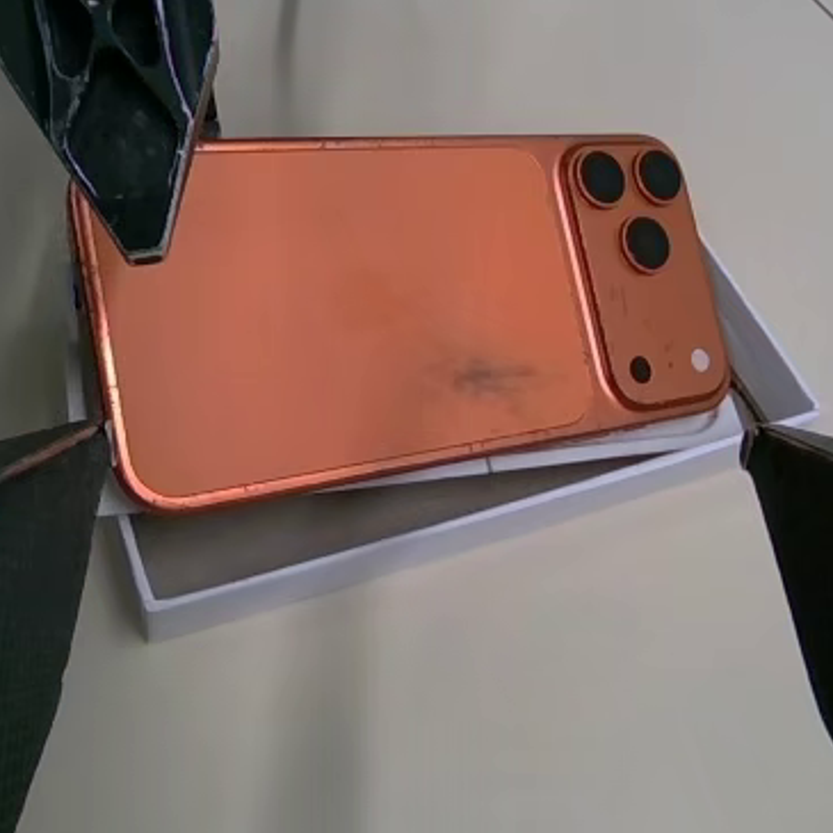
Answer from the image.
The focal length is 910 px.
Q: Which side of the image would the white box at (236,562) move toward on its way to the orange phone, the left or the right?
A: right
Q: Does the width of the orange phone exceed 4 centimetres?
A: yes
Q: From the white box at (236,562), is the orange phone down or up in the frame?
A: up
